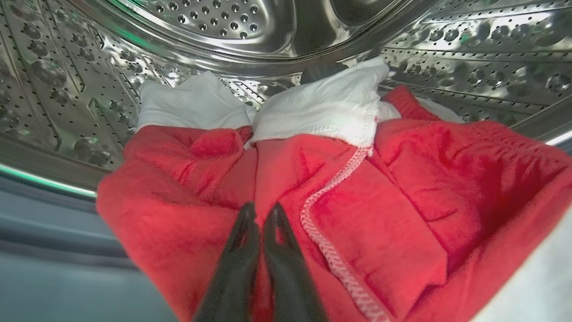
Question: Let me check the distance from the surface at (x=194, y=162) to the surface at (x=383, y=145). Roughly is fine. Tell me briefly.
Answer: Close to 4 in.

Question: Let me check the distance from the surface at (x=69, y=12) to the washing machine at (x=226, y=3). Roughly is fine. Tell me briefly.
Answer: Close to 7 in.

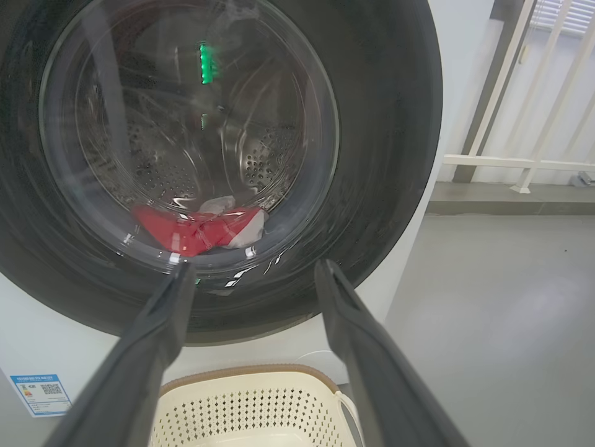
Question: Let me check the distance from the steel drum at (x=265, y=161) to the white railing at (x=538, y=164). Roughly is fine. Tell me briefly.
Answer: Close to 72 in.

Question: Let me check the distance from the surface at (x=405, y=55) to the surface at (x=76, y=362). Roughly is fine. Tell me briefly.
Answer: Close to 22 in.

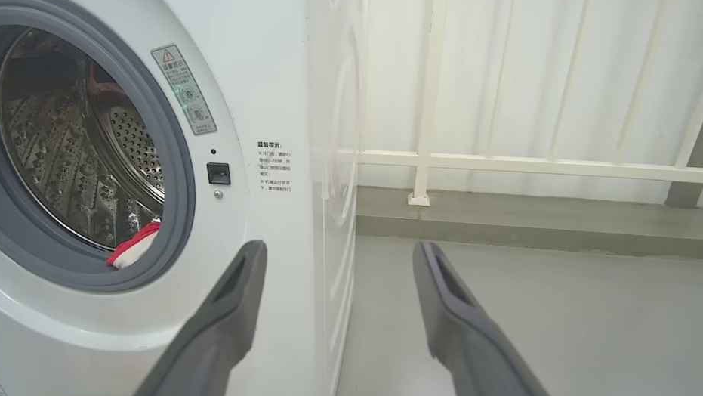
Question: Let me check the distance from the white railing at (x=557, y=166) to the surface at (x=470, y=233). Roughly is fine. Tell me briefly.
Answer: Close to 14 in.

Question: Let me check the distance from the surface at (x=46, y=298) to the surface at (x=669, y=343). Roughly is fine. Tell me briefly.
Answer: Close to 47 in.

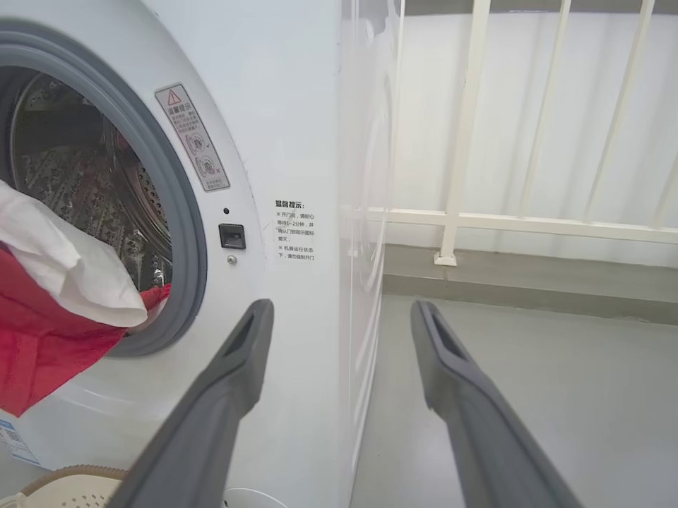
Question: Let me check the distance from the surface at (x=123, y=102) to the white railing at (x=549, y=226). Roughly is fine. Tell me briefly.
Answer: Close to 48 in.

Question: Let me check the distance from the surface at (x=659, y=296) to the surface at (x=198, y=87). Roughly is fine. Tell me briefly.
Answer: Close to 53 in.

